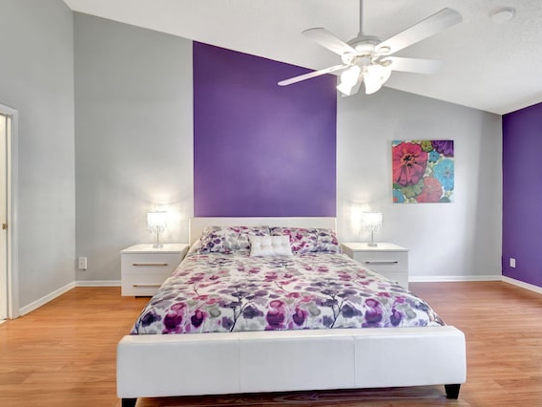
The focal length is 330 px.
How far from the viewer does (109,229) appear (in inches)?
153

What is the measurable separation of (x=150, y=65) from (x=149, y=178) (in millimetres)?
1356

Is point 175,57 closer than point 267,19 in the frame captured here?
No

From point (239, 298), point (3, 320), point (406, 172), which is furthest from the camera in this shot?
point (406, 172)

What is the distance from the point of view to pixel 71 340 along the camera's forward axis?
2.42 metres

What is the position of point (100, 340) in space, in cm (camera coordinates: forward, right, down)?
(242, -129, 103)

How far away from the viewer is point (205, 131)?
3.94 m

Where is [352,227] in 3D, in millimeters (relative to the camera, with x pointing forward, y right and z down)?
(4107, 1020, 305)

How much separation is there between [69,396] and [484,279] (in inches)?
180

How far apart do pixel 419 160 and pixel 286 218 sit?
5.96ft

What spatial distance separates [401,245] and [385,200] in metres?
0.60

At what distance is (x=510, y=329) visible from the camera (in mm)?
2706

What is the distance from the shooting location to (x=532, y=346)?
7.90 ft

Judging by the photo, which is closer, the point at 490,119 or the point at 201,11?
the point at 201,11

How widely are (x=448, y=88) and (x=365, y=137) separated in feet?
3.30

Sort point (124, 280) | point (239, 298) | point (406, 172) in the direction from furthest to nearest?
point (406, 172) > point (124, 280) > point (239, 298)

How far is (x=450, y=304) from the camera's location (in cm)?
331

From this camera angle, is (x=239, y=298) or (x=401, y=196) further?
(x=401, y=196)

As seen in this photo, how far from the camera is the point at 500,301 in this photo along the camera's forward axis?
340cm

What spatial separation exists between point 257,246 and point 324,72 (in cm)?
172

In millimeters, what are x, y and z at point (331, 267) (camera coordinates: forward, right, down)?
(2718, 501, 527)

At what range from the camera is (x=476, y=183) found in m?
4.20

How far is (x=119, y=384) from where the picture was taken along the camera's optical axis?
1.59 m
